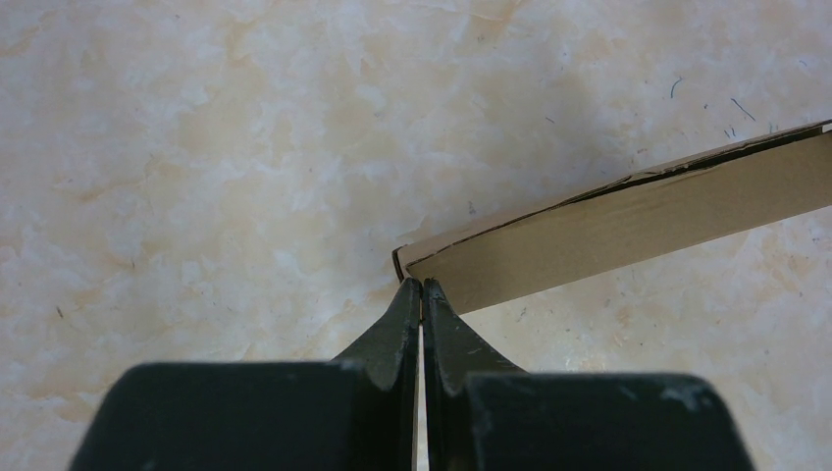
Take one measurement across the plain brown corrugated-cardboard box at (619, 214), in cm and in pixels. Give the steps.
True size ≈ 3.3 cm
Edge pixels: (610, 183), (633, 262)
Size in pixels = √((633 − 610)² + (262 − 183)²) = 82 px
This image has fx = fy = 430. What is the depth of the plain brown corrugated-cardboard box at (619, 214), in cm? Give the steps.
Depth = focal length × true size / size in pixels = 430 × 3.3 / 82 = 17.3 cm
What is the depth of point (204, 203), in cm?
29.8
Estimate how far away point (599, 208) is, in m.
0.16
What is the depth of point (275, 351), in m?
0.28
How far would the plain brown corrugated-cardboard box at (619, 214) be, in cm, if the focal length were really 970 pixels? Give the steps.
Depth = focal length × true size / size in pixels = 970 × 3.3 / 82 = 39.0 cm
